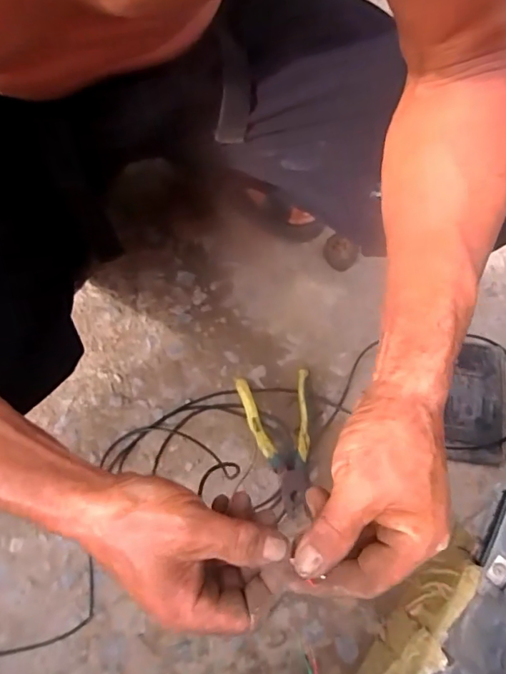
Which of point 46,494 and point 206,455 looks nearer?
point 46,494

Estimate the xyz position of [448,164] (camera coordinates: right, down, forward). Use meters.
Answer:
(0.127, -0.112, 0.313)

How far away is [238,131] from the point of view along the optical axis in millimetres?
433

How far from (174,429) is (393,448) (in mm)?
443

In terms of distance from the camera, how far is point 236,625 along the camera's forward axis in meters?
0.275

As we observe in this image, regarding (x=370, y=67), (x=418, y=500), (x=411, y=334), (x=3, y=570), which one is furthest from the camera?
(x=3, y=570)

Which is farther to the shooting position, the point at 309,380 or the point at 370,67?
the point at 309,380

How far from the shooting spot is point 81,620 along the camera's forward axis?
60.1cm

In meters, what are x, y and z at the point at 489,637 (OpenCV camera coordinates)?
(0.150, 0.191, 0.307)

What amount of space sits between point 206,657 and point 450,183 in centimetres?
60.1

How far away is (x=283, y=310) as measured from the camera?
0.723 meters

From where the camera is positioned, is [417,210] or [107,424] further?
[107,424]

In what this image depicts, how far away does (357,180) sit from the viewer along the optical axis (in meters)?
0.430

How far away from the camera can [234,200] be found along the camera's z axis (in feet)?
2.458

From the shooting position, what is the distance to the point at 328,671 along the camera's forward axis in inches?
23.01

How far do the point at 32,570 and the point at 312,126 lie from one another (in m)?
0.620

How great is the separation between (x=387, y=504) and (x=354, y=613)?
0.443 metres

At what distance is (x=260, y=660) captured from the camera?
0.593 metres

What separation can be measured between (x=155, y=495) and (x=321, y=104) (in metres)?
0.355

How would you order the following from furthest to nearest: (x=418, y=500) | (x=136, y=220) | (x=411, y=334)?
(x=136, y=220)
(x=411, y=334)
(x=418, y=500)

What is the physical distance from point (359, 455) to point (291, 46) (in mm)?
367

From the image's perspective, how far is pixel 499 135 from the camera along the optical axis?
0.307m

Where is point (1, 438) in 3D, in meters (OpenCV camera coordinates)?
(-0.156, 0.063, 0.299)
